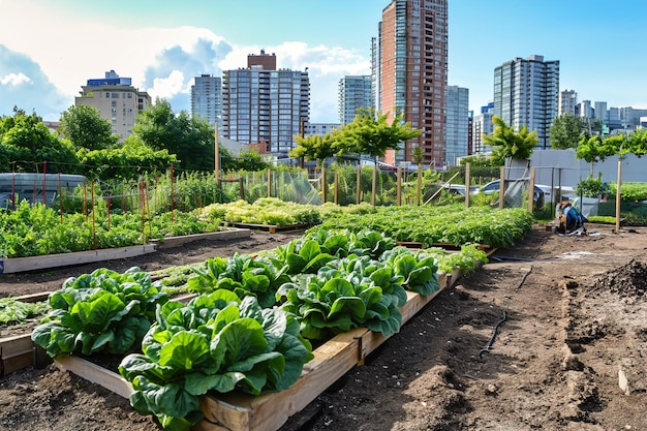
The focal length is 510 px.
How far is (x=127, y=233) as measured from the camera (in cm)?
863

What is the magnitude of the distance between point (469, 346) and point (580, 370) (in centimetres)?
82

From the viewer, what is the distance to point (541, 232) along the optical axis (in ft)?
44.7

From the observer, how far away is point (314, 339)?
11.7ft

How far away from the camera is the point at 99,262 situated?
775cm

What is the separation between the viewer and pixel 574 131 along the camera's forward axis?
4769 cm

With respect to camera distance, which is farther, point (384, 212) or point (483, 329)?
point (384, 212)

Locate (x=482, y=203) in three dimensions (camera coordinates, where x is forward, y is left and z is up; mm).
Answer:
(17578, -5454, 426)

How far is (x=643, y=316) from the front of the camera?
4691 millimetres

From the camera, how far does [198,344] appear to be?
2424 mm

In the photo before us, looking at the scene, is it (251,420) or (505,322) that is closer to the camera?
(251,420)

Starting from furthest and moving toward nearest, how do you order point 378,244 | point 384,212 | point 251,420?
point 384,212 > point 378,244 > point 251,420

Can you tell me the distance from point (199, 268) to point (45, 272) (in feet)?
11.9

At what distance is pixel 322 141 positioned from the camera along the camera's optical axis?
104 feet

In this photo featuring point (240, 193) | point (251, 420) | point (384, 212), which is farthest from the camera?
point (240, 193)

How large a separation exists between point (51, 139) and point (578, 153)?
19.5 m

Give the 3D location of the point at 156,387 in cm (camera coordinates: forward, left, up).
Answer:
(248, 81, -83)

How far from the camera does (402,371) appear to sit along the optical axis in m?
3.47

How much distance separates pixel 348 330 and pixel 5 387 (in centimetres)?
218

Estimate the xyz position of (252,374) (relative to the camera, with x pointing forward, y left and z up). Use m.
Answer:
(2.43, 0.34, -0.76)

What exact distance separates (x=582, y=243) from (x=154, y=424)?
1081 centimetres

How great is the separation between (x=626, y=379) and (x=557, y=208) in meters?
12.1

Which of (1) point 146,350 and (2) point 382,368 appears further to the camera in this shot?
(2) point 382,368
